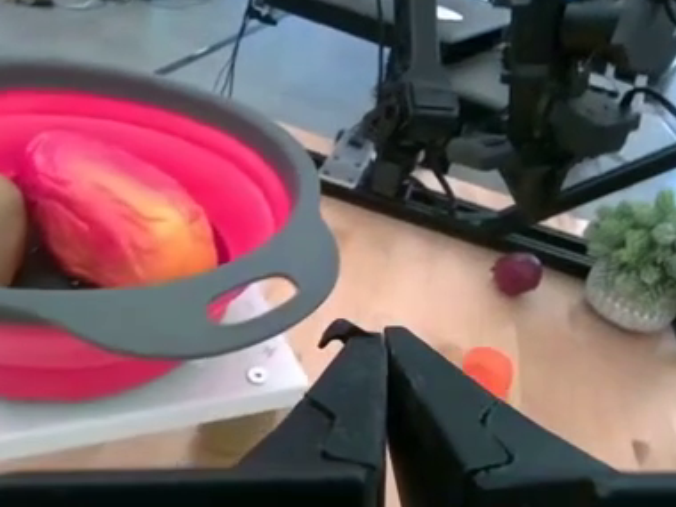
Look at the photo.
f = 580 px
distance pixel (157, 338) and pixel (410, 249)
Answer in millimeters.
521mm
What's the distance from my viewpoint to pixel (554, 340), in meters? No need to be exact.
0.58m
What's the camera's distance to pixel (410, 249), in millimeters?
655mm
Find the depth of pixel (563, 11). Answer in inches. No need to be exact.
18in
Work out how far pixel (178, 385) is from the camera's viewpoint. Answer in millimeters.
240mm
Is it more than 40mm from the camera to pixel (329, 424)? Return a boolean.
true
